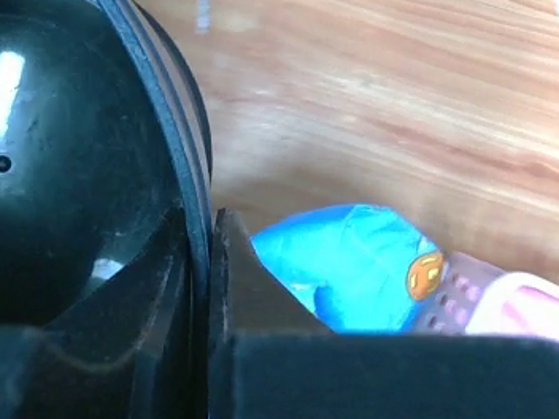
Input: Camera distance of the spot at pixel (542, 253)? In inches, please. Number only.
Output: 16.5
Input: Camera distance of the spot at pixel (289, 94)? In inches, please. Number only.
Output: 14.6
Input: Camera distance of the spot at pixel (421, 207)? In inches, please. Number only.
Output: 15.7
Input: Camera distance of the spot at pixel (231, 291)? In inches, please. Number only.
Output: 3.7
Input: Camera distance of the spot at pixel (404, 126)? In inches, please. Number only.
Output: 15.2
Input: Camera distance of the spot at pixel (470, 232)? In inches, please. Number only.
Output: 16.0
